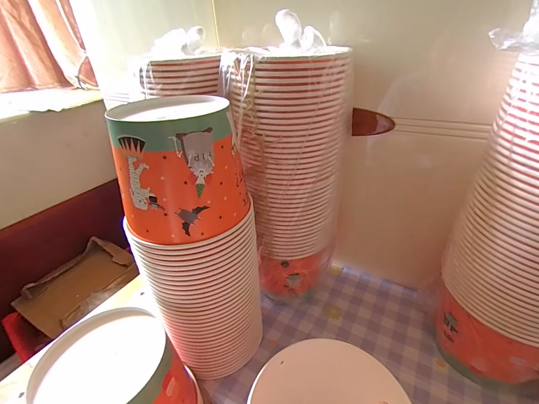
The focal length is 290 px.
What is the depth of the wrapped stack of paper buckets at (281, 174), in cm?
46.2
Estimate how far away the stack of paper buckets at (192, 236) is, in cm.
40.3
